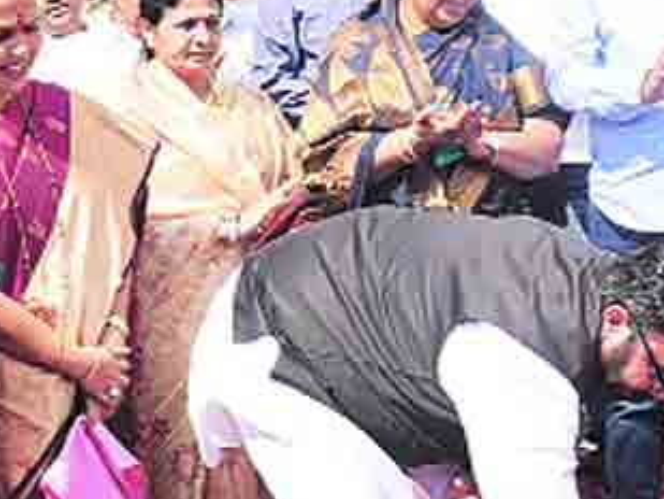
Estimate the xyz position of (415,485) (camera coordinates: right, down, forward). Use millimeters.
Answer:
(171, 482, 3253)

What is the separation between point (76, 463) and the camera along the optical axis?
11.1 feet

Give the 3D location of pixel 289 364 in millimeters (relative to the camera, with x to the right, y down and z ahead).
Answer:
(-87, 232, 3211)

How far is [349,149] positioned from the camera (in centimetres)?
407

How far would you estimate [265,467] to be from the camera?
128 inches

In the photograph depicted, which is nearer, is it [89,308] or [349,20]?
[89,308]

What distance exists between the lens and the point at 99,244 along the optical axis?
348cm

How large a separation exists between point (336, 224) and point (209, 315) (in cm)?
36

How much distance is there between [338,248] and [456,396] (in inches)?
19.8

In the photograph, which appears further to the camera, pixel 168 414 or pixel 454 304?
pixel 168 414

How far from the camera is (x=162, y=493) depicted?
381 centimetres

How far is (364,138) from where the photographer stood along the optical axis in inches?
160

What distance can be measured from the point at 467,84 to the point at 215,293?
2.95 ft

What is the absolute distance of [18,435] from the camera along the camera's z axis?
3346mm

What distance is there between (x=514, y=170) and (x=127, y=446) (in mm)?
1229

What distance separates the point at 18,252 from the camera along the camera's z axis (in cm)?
337

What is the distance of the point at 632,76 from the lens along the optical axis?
4.13 m

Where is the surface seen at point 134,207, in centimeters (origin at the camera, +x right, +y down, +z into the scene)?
(-44, -9, 356)

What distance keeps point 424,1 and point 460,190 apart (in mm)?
497

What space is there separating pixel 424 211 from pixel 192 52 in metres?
0.88
